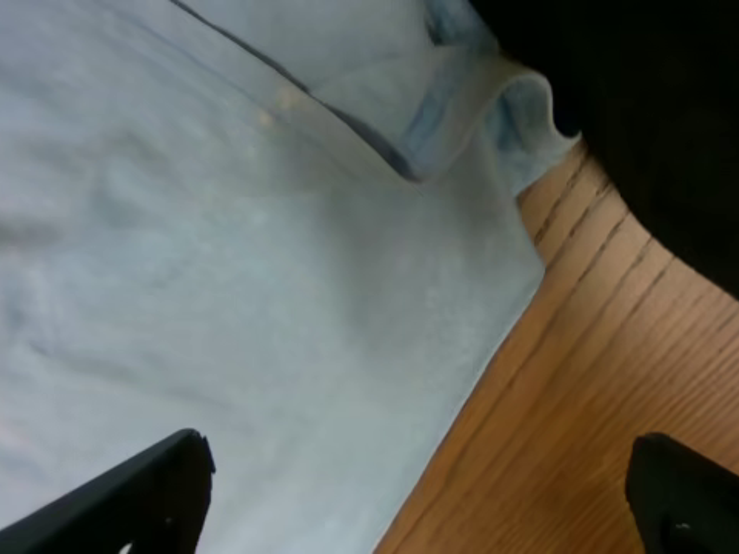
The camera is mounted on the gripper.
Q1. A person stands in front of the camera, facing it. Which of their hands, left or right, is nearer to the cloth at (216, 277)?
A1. right

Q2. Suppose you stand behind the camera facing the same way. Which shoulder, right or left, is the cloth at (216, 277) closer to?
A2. left

